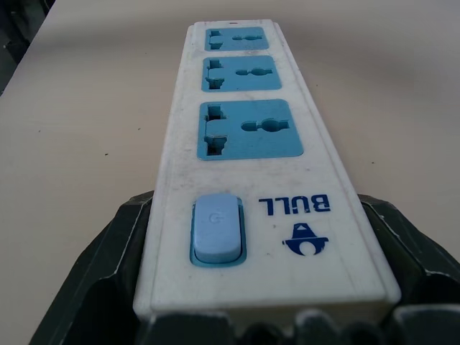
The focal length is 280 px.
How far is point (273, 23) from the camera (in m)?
0.169
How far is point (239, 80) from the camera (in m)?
0.118
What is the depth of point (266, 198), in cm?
7.3
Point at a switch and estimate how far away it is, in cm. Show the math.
Pixel: (216, 222)
Edge pixels: (217, 193), (217, 263)
Apparent span = 263 - 193 = 70 px
Actual span ~ 1.7 cm
Distance from the camera = focal length * actual span / apparent span = 280 * 1.7 / 70 = 6.8 cm
